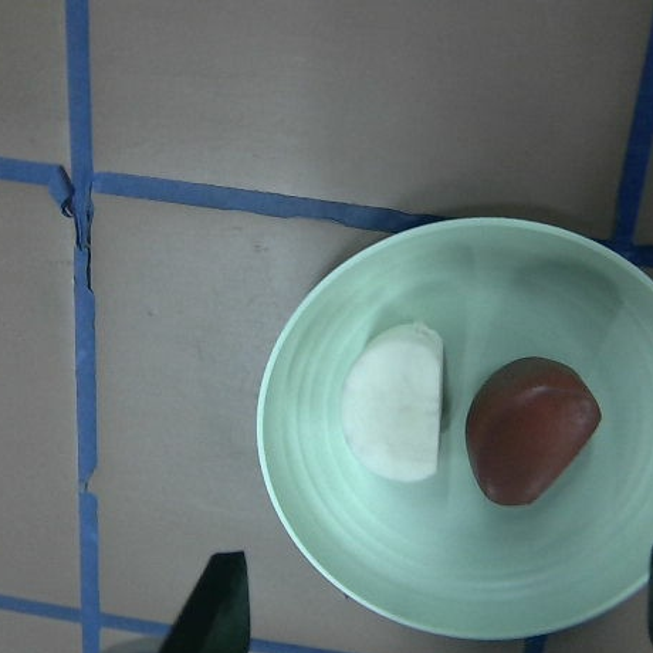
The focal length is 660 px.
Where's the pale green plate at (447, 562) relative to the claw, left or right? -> Right.
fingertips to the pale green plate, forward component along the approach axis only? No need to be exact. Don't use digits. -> Twelve centimetres.
